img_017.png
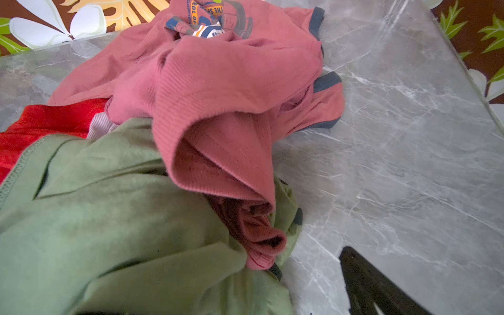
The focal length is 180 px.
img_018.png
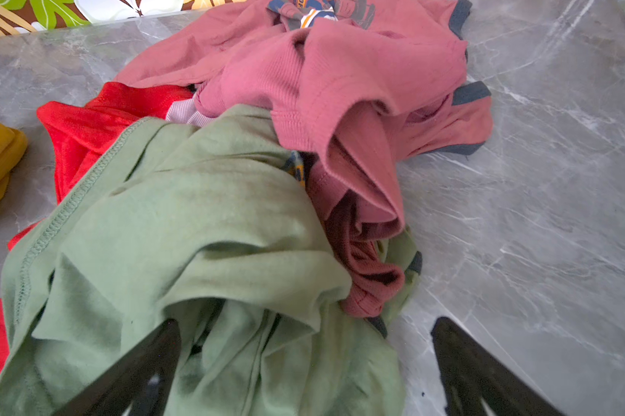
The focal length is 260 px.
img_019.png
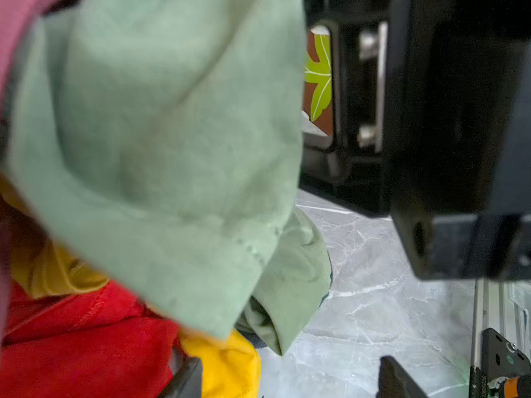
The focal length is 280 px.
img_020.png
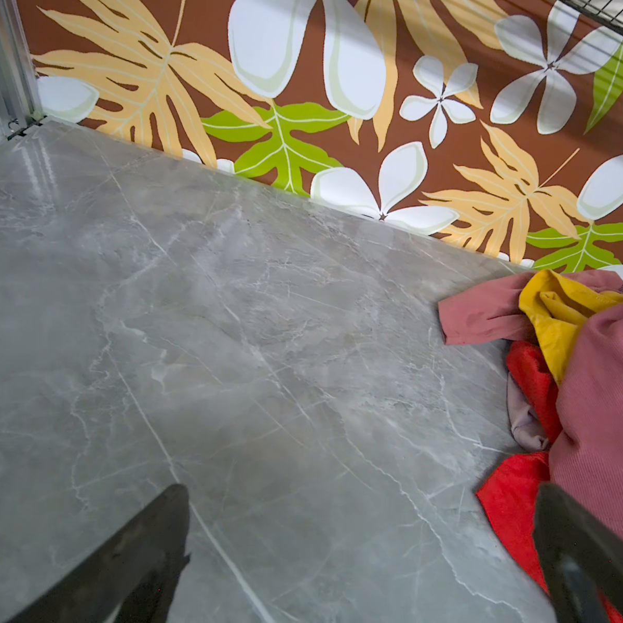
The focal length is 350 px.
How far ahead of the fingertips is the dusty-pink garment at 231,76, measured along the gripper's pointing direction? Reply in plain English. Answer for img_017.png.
Estimated 5.9 centimetres.
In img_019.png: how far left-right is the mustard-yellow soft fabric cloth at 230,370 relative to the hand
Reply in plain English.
Should be 4.2 centimetres to the left.
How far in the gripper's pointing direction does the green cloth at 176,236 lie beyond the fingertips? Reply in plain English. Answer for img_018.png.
About 2.7 centimetres along the axis.
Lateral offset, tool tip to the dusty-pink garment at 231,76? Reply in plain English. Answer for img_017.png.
It comes to 1.1 centimetres to the left.
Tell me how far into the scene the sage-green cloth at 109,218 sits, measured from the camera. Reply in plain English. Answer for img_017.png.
Around 8.1 centimetres.
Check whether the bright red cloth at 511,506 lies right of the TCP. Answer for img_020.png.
Yes.
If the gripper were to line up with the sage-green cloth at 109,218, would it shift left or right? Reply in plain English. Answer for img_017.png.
The answer is left.
